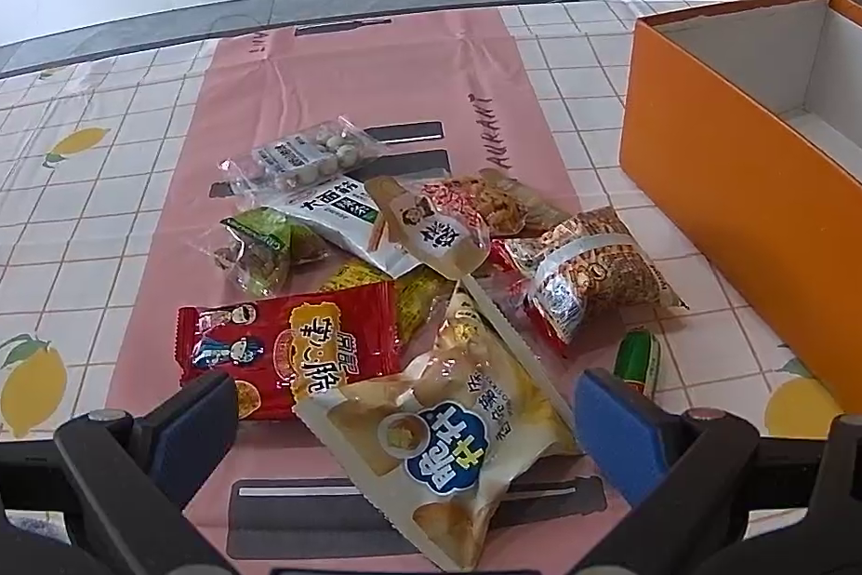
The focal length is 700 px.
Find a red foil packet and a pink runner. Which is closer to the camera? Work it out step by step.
Red foil packet: at (286, 348), depth ≈ 35.2 cm
Pink runner: at (451, 74), depth ≈ 60.2 cm
Comparison: 35.2 < 60.2
Answer: red foil packet
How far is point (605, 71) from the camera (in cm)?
59.4
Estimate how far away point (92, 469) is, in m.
0.079
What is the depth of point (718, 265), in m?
0.402
